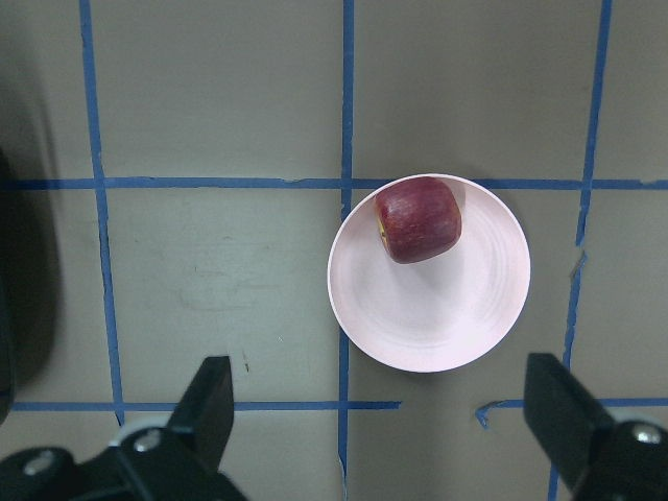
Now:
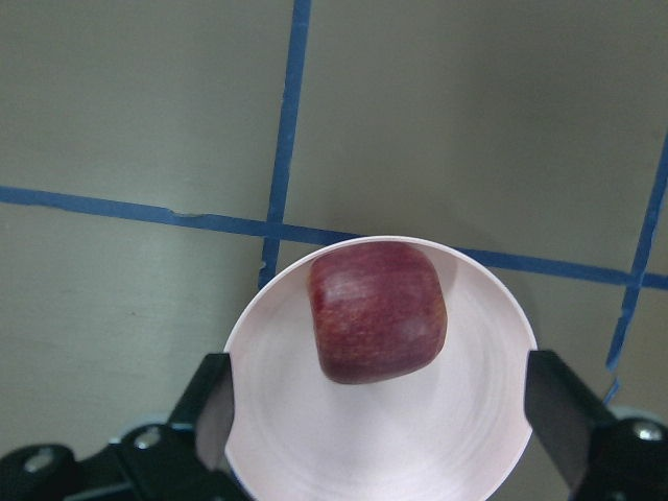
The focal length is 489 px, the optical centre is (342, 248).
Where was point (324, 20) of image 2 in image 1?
[362, 48]
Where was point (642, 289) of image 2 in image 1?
[592, 190]
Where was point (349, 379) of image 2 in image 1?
[408, 257]
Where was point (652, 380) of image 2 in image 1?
[609, 251]
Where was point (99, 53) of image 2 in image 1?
[231, 89]
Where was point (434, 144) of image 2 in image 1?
[441, 114]
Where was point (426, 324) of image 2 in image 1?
[448, 217]
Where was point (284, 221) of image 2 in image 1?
[352, 177]
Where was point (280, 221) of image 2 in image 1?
[350, 177]
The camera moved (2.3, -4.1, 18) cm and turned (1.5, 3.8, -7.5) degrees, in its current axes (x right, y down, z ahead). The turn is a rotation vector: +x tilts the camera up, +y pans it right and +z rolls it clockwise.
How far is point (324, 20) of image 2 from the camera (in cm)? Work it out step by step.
Same point in image 1: (362, 48)
Lens distortion: small
Without the rotation = (362, 48) rotated by (-1.5, -3.8, 7.5) degrees = (354, 65)
Disparity in y = 65 - 20 = 45 px
Pixels from centre = 65 - 248 = -183 px
Depth = (focal length * move down - pixels from centre * move ahead) / disparity = (489 * (-4.1) - (-183) * 18) / 45 = (-2004.9 - (-3294)) / 45 = 1289.1 / 45 = 28.6 cm
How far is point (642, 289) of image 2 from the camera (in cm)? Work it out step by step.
Same point in image 1: (592, 190)
Lens distortion: small
Without the rotation = (592, 190) rotated by (-1.5, -3.8, 7.5) degrees = (556, 234)
Disparity in x = 556 - 642 = -86 px
Pixels from centre = 556 - 342 = 214 px
Depth = (focal length * move right - pixels from centre * move ahead) / disparity = (489 * 2.3 - 214 * 18) / (-86) = (1124.7 - 3852) / (-86) = -2727.3 / (-86) = 31.7 cm
